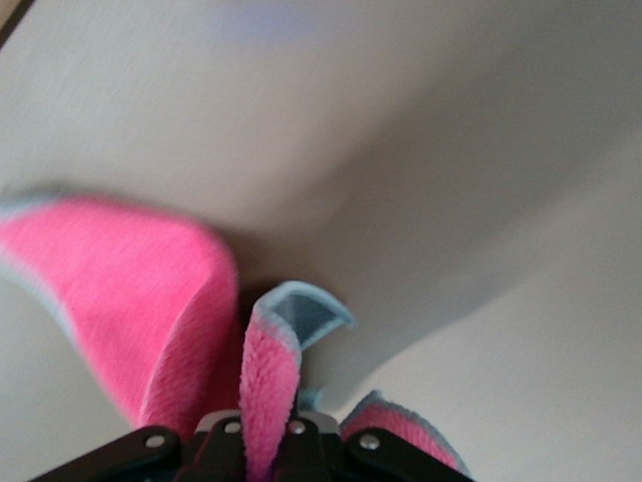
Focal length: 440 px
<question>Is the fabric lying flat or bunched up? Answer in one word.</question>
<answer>Bunched</answer>
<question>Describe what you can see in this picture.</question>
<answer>A black gripper at the bottom of the view is holding a bright pink, fluffy cloth with a grey-blue edge. The cloth is bunched up and folded over in places. Behind it is a plain pale surface with soft shadows.</answer>
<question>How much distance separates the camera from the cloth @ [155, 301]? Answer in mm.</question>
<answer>about 201 mm</answer>
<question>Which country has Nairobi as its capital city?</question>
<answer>Nairobi is the capital city of Kenya.</answer>
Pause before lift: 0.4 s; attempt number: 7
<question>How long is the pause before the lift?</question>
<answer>The pause before the lift is 0.4 s.</answer>
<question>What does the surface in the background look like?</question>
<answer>It is a plain, smooth, pale grey or off-white surface with shadows on it.</answer>
